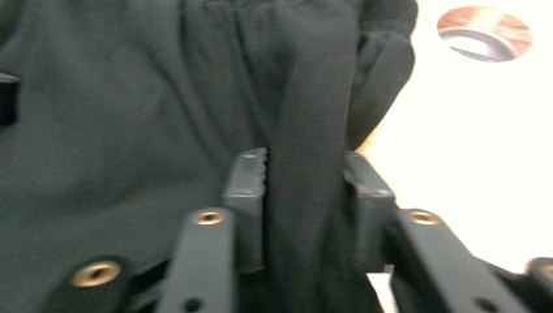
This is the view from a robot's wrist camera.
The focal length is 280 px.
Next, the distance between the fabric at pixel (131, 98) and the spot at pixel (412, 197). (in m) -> about 0.139 metres
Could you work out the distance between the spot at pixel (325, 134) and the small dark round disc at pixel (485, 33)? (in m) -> about 0.144 metres
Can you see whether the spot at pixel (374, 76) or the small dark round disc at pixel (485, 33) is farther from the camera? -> the small dark round disc at pixel (485, 33)
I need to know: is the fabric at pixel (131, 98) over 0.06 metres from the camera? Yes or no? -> yes
